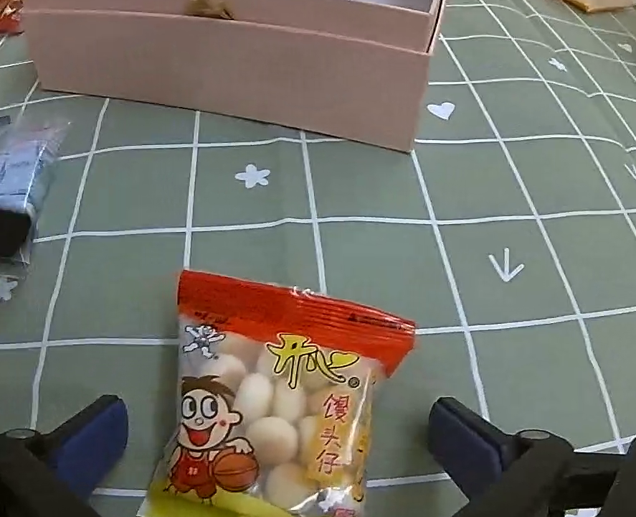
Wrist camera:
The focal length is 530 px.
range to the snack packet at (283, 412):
13.4 cm.
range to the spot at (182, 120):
24.0 cm.
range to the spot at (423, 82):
20.2 cm.
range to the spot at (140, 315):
17.4 cm.
